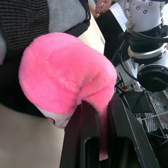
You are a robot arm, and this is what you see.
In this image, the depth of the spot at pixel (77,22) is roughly 16 centimeters.
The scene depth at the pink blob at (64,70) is 7 centimeters.
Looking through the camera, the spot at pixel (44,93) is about 8 centimeters away.
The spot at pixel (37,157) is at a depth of 11 centimeters.
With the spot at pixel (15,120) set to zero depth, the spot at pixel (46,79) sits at -4 centimeters.
